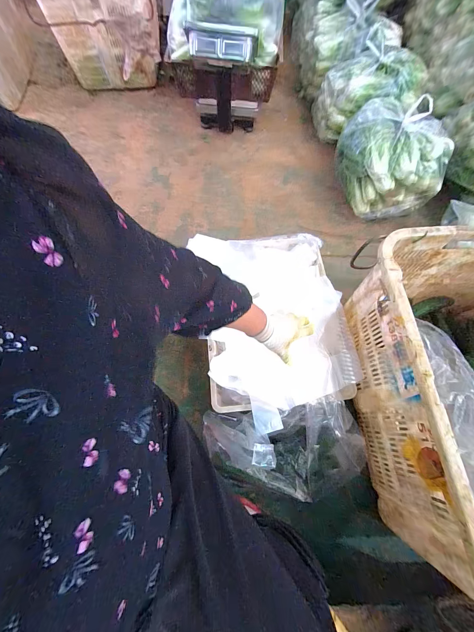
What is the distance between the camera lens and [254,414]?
0.570m

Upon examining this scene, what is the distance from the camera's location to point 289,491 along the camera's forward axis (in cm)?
59.8

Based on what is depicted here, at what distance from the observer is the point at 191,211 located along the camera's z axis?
40.29 inches

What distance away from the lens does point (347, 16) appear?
1.138 metres

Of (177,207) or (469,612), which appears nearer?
(469,612)

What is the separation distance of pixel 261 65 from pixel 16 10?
1.112 meters

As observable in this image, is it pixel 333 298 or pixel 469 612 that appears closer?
pixel 469 612

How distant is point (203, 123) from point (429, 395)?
143.0 cm

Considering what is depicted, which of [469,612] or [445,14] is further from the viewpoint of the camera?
[445,14]

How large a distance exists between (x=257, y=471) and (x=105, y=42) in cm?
180.0

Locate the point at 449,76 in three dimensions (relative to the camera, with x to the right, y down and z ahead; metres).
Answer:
(0.900, -1.016, 1.064)

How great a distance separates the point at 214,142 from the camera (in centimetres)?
119.1

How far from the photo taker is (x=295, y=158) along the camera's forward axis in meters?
1.177

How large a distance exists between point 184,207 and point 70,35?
0.928m

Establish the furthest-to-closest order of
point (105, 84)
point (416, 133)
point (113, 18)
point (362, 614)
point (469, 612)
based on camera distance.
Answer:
point (105, 84) → point (113, 18) → point (416, 133) → point (362, 614) → point (469, 612)

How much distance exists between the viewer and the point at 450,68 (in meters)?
1.062

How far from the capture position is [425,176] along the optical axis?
87.0 centimetres

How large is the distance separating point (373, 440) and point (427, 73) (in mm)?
1581

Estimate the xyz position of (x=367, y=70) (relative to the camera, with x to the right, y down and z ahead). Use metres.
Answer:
(0.524, -0.986, 1.008)

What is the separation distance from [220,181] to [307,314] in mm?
754

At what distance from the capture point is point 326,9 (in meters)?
1.238

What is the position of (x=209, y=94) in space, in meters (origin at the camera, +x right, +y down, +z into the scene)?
(-0.127, -1.016, 1.147)

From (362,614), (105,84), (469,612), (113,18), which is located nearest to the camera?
(469,612)
